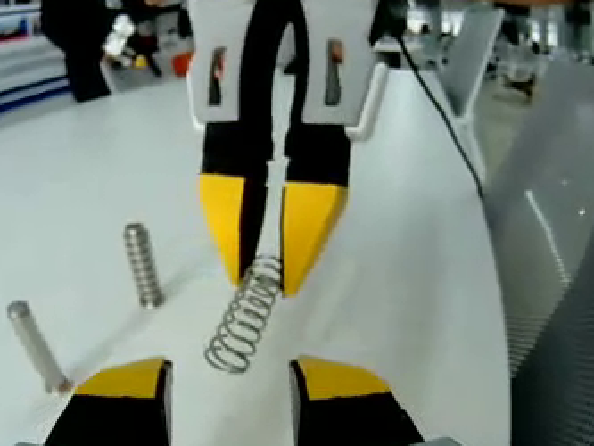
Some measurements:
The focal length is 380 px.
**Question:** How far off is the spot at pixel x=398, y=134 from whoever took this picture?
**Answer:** about 57.8 centimetres

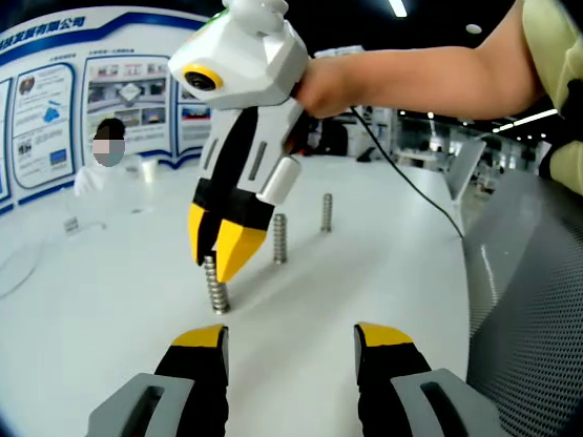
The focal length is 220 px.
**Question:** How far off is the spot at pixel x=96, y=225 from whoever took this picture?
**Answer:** about 33.9 centimetres

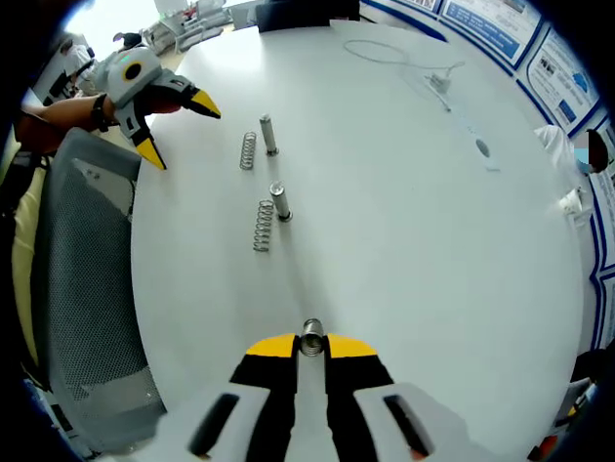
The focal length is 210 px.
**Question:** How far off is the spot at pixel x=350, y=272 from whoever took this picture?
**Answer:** about 19.6 centimetres

